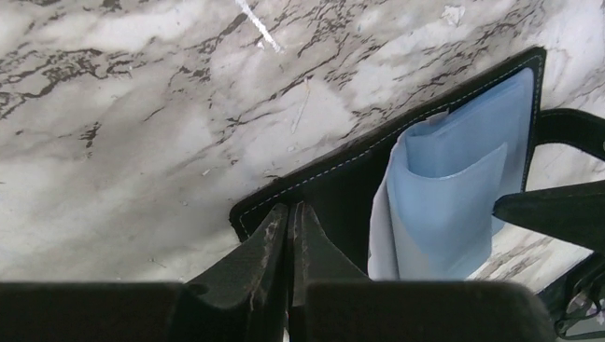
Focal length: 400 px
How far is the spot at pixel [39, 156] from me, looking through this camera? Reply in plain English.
The spot at pixel [39, 156] appears at a camera distance of 10.9 cm.
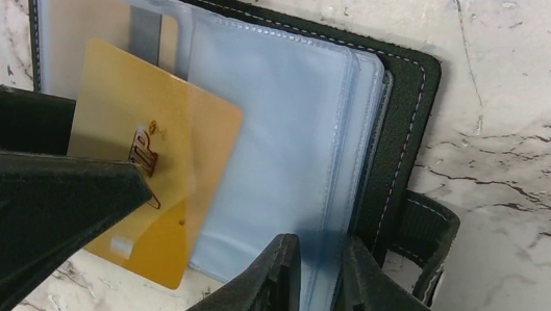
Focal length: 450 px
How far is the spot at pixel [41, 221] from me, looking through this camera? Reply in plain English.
The spot at pixel [41, 221] appears at a camera distance of 13.2 cm.
